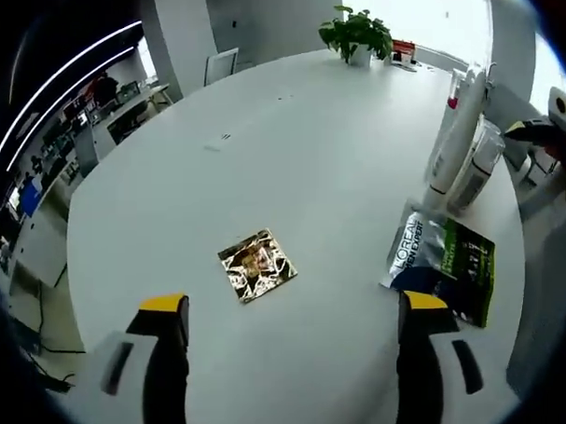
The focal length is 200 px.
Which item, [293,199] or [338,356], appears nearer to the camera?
[338,356]

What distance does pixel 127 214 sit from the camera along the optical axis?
0.283 m

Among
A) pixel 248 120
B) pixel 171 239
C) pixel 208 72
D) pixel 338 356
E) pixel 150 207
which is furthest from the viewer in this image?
pixel 208 72

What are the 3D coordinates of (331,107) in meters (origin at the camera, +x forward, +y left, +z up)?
(0.392, -0.109, 0.237)

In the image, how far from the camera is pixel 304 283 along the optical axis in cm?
17.8

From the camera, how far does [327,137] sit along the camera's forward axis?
316 mm

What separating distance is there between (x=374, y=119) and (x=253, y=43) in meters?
3.030

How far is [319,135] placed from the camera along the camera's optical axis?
0.323 metres

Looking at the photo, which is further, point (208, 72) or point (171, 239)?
point (208, 72)

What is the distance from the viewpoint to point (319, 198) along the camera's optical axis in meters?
0.238

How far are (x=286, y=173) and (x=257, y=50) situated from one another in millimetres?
3103

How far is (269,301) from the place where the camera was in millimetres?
173

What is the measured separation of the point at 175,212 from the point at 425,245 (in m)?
0.329

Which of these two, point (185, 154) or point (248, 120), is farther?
point (248, 120)

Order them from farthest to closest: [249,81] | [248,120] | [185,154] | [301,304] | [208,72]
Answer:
[208,72]
[249,81]
[248,120]
[185,154]
[301,304]

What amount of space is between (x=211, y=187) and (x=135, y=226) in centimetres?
15.2

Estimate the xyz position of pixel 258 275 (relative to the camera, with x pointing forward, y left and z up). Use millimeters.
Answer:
(190, 25, -64)

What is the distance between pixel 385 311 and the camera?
5.76 inches

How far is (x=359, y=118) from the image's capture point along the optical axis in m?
0.348

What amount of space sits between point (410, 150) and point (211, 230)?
334 mm

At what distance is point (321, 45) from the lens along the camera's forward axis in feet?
5.805

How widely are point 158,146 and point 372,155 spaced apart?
19.54 inches

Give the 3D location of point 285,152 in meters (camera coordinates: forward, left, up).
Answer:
(0.305, -0.004, 0.095)
